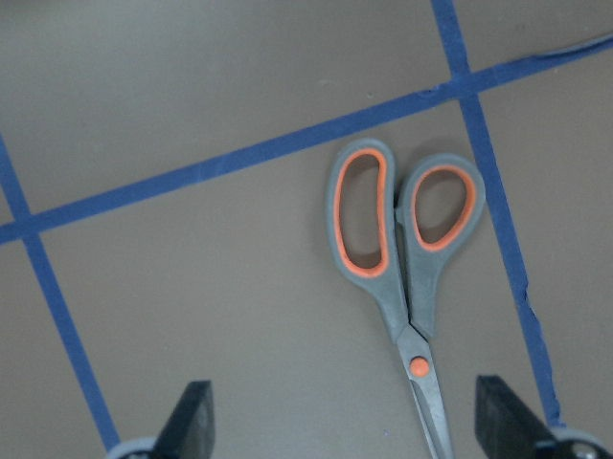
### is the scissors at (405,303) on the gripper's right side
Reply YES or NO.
YES.

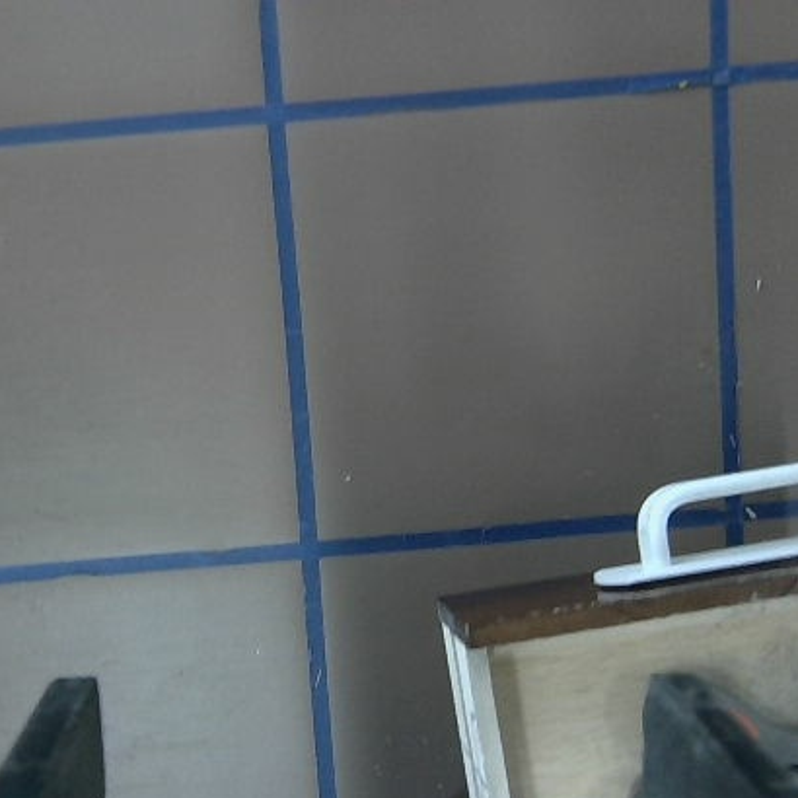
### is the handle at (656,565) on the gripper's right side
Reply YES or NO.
YES.

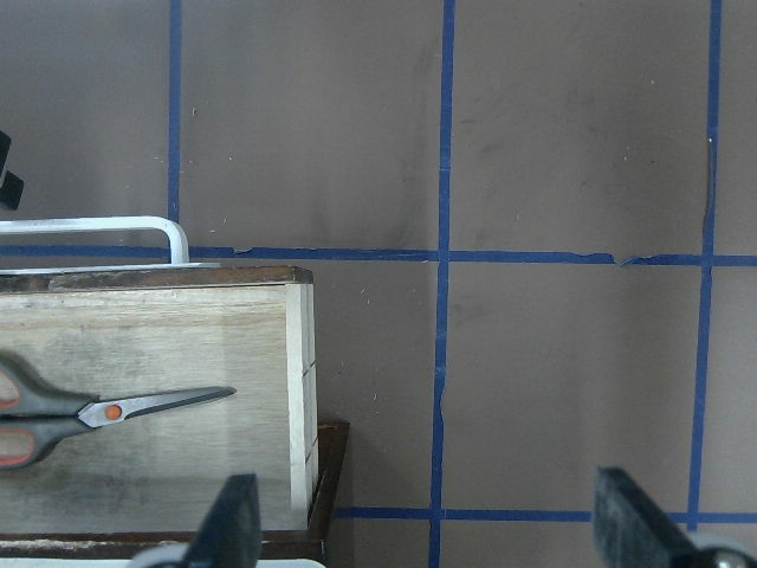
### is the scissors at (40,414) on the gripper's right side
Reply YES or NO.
NO.

